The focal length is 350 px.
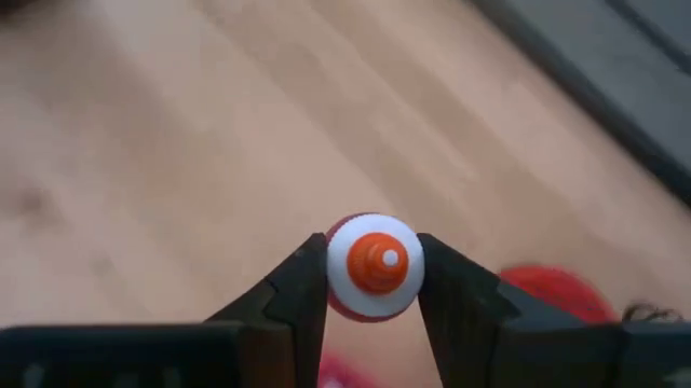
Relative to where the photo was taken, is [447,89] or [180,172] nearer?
[180,172]

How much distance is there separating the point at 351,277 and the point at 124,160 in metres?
0.336

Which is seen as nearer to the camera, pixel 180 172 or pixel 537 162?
pixel 180 172

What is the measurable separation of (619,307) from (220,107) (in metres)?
0.463

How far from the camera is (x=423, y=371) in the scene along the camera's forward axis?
1.093ft

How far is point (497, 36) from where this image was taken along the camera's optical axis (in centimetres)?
40.0

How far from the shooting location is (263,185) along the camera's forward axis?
349mm

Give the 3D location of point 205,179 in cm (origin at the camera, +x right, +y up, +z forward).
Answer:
(-13.7, 1.4, 34.4)

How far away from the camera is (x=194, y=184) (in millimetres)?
343

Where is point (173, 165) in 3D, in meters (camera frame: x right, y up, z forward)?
(-0.169, 0.028, 0.344)

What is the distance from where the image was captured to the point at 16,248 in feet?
1.045

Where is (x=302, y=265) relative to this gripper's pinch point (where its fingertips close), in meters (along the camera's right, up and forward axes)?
(-0.020, 0.002, -0.030)

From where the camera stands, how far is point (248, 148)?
35.3cm

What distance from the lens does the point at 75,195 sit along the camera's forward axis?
33.1cm

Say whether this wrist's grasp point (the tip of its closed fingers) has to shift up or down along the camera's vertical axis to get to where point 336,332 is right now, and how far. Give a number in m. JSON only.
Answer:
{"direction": "down", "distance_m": 0.114}

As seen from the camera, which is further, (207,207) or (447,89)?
(447,89)

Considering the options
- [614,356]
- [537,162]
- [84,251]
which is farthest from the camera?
[537,162]

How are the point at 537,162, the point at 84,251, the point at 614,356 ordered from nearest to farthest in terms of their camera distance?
1. the point at 614,356
2. the point at 84,251
3. the point at 537,162

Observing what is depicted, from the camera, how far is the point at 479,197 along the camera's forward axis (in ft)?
1.203

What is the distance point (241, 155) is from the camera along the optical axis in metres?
0.351

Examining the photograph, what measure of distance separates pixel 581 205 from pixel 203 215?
1.296 ft

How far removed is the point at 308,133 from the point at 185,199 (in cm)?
13.8

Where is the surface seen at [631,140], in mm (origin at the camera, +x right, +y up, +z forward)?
(315, 58, 380)

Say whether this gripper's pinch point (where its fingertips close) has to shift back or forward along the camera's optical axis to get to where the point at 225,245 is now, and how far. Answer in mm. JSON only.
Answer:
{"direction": "forward", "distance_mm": 227}

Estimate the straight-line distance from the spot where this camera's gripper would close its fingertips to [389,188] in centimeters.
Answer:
25.4

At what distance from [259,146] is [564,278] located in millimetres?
337
